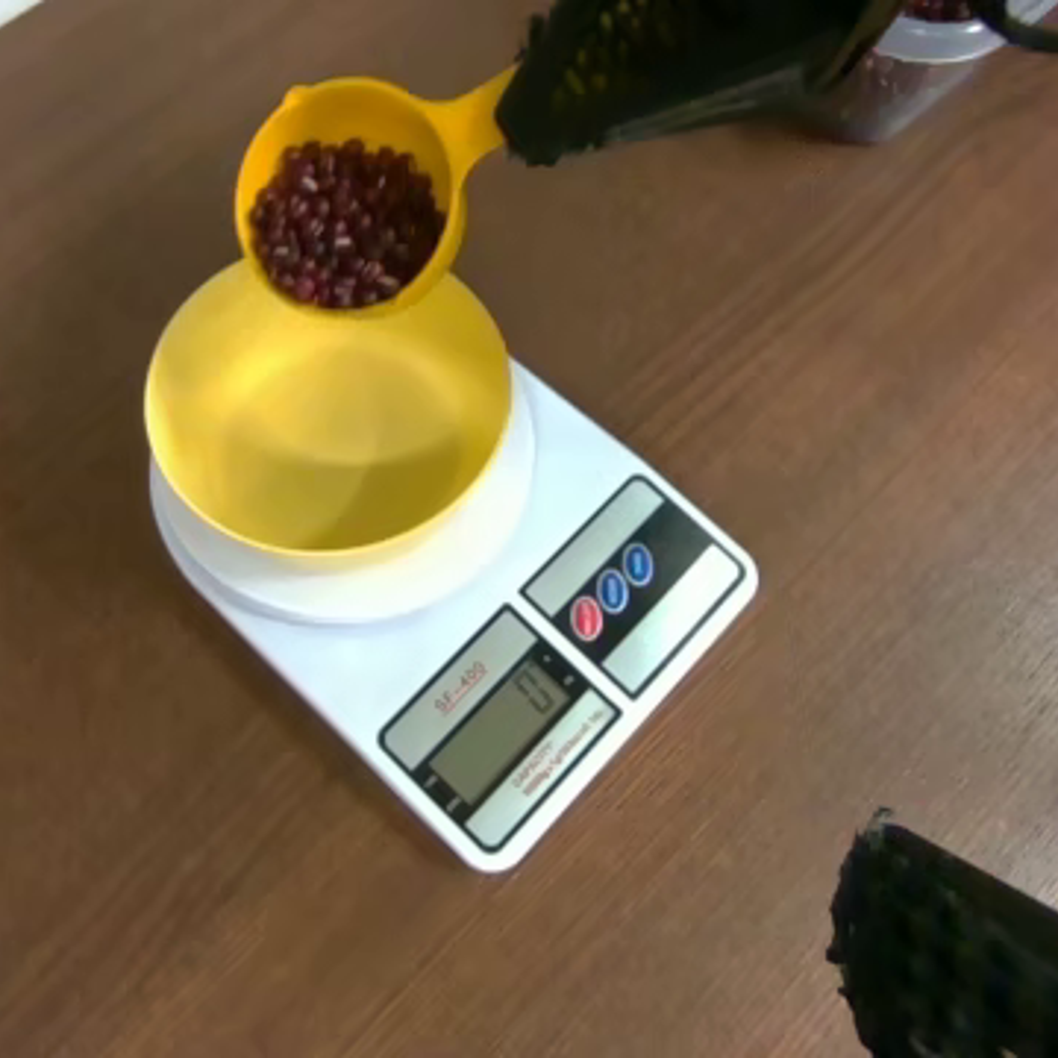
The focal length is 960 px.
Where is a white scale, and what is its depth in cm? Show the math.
Location: (489, 650)
Edge pixels: (303, 695), (583, 415)
Size in pixels = √((583 − 303)² + (695 − 415)²) = 396 px
True size ≈ 15.1 cm
Depth = focal length × true size ÷ size in pixels = 960 × 15.1 ÷ 396 = 36.6 cm
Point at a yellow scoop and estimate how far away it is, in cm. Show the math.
Location: (345, 107)
Edge pixels: (370, 79), (383, 314)
Size in pixels = √((383 − 370)² + (314 − 79)²) = 235 px
True size ≈ 6.2 cm
Depth = focal length × true size ÷ size in pixels = 960 × 6.2 ÷ 235 = 25.3 cm
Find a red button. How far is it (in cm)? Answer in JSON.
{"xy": [589, 618], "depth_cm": 34.4}
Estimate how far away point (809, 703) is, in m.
0.349
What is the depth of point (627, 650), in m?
0.341
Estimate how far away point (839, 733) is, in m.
0.345
